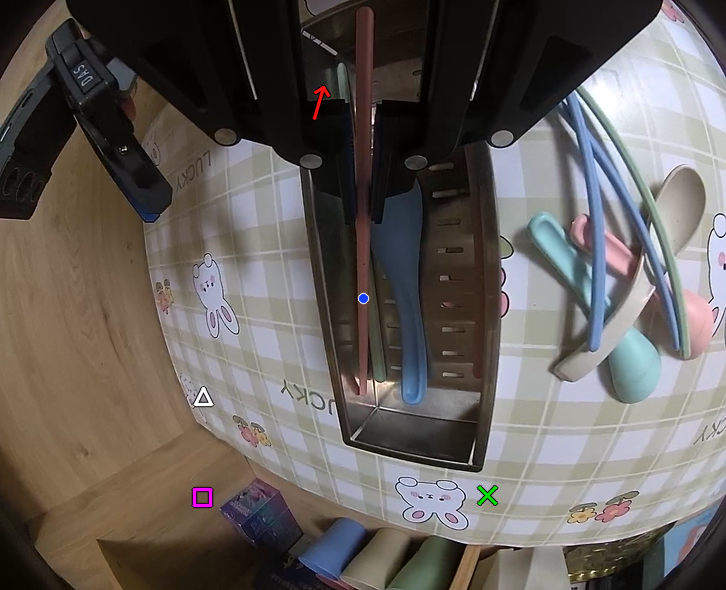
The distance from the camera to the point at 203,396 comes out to 0.384 m.
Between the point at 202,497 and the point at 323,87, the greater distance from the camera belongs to the point at 202,497.
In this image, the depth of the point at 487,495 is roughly 0.178 m.
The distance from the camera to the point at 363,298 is 0.156 m.
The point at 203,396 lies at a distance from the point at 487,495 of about 0.428 m.
